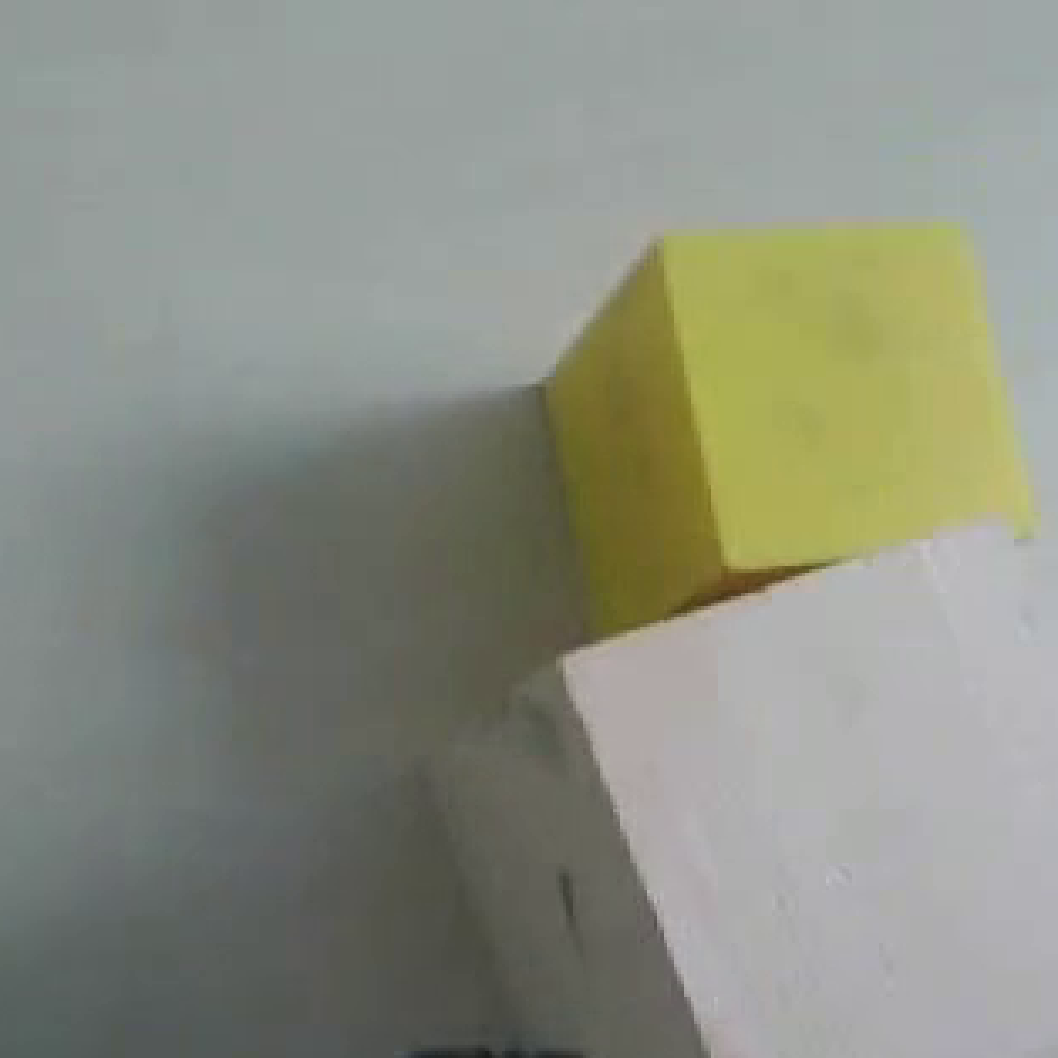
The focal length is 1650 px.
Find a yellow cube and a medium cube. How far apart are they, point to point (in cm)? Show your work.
Yellow cube: at (783, 402), depth ≈ 27.2 cm
Medium cube: at (796, 857), depth ≈ 23.8 cm
Difference across the image ≈ 7.2 cm
Depth difference = 27.2 − 23.8 = 3.4 cm
Distance = √(difference across the image² + depth difference²) = √(7.2² + 3.4²) = 8.0 cm
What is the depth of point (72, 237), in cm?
30.8
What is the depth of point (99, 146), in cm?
31.3
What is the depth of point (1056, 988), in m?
0.246
